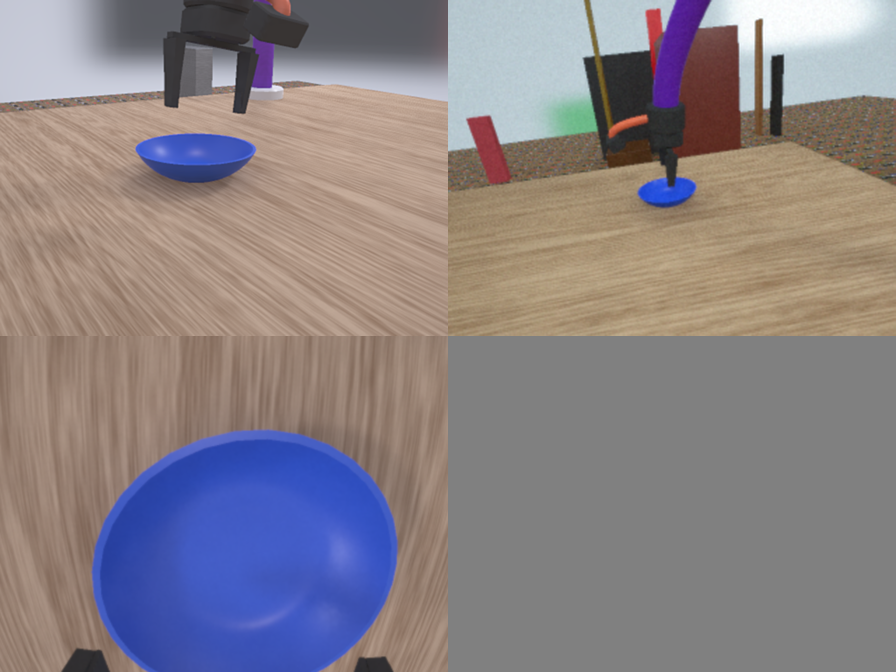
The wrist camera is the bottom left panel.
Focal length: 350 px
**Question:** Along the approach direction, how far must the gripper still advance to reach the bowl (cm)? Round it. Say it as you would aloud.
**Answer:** six centimetres

